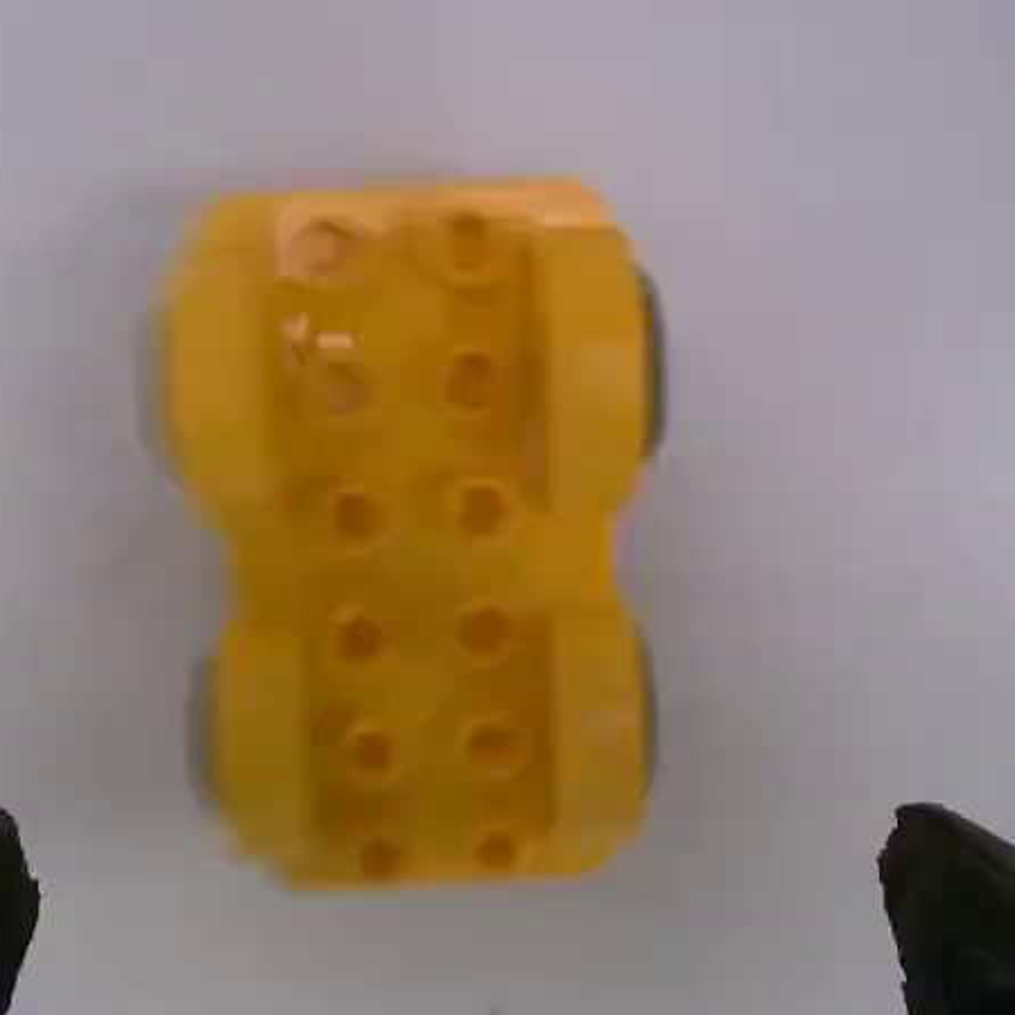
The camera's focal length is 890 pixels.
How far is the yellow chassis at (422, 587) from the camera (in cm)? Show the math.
True size ≈ 9.3 cm
Edge pixels: (396, 183), (442, 882)
Apparent size = sqrt((442 - 396)^2 + (882 - 183)^2) = 701 px
Distance = focal length * true size / apparent size = 890 * 9.3 / 701 = 11.8 cm
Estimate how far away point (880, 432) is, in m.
0.137
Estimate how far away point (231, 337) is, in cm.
9.9
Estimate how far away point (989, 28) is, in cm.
12.4
